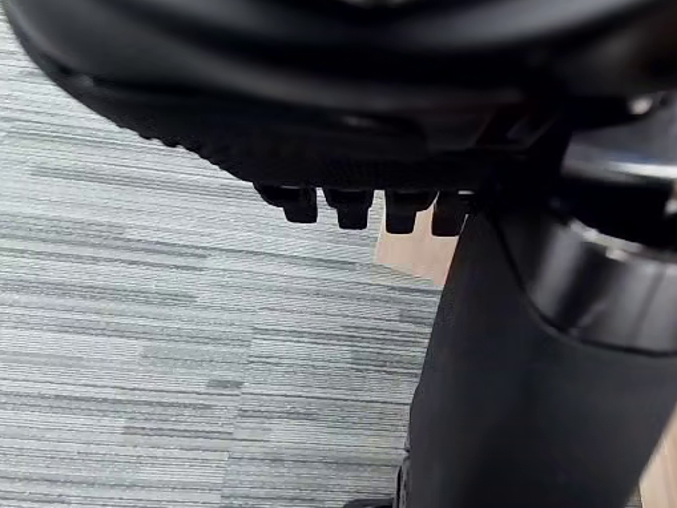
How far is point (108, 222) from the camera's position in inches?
28.67

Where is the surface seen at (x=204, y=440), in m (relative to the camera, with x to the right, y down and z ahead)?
(-0.187, 0.262, 0.567)

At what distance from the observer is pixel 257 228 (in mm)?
732

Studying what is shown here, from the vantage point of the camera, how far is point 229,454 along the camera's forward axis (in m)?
0.559

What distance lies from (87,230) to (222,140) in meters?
0.769

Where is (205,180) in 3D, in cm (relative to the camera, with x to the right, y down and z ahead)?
(-23.9, -13.2, 77.7)

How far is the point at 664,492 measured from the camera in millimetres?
496

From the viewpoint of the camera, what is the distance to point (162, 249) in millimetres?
707

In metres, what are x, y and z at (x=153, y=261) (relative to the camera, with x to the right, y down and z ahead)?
(-0.299, 0.014, 0.696)

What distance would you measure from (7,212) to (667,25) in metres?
0.901

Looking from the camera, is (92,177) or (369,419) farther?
(92,177)

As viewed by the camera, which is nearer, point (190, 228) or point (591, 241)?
point (591, 241)

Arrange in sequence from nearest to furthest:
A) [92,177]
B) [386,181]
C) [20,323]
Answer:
[386,181] → [20,323] → [92,177]

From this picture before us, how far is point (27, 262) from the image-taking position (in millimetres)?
689

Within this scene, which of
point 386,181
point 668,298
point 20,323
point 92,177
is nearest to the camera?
point 668,298

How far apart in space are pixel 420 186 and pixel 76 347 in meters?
0.697

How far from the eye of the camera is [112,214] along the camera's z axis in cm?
73.5

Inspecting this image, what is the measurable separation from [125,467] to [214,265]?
31.2cm

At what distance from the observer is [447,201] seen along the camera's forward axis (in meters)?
0.101

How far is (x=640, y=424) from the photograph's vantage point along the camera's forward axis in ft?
0.135

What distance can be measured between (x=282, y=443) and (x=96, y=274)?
15.71 inches

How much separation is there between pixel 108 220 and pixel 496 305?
2.598ft
